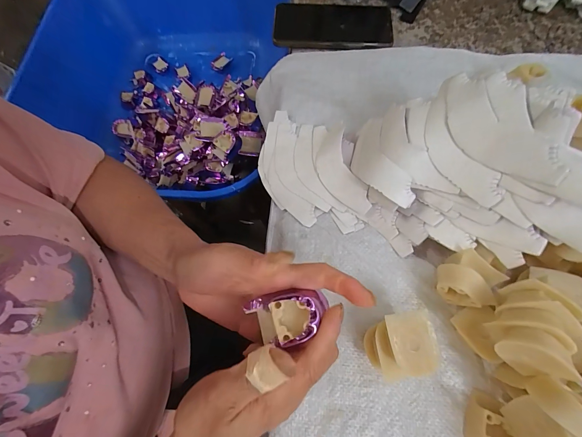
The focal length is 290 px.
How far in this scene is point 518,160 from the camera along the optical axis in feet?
0.714

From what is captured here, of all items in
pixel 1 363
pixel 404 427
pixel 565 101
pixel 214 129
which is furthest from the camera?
pixel 214 129

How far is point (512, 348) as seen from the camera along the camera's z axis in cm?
20.6

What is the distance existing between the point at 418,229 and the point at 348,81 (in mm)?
212

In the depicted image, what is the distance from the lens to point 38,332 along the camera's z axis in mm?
183

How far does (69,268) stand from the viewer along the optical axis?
0.672 feet

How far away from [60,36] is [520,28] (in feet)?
2.877

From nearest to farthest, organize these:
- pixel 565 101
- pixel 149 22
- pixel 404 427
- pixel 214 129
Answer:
pixel 565 101
pixel 404 427
pixel 214 129
pixel 149 22

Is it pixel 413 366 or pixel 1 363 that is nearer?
pixel 1 363

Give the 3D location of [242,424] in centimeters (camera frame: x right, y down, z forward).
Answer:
(-2.8, 11.9, 16.7)

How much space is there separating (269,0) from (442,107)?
56.6 centimetres

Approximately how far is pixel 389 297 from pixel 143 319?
233mm

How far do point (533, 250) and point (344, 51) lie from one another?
317 millimetres

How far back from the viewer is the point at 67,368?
19.6 centimetres

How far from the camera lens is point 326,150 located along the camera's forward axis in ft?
1.071

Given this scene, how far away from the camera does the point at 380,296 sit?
28.3cm

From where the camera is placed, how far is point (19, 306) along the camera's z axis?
176mm

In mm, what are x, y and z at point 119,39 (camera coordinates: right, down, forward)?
(-420, -440, 710)

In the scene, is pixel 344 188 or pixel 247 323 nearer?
pixel 247 323

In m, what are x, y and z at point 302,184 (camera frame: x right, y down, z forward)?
(0.013, -0.038, 0.320)

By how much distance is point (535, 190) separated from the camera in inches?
8.38

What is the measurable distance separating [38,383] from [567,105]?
0.406 metres
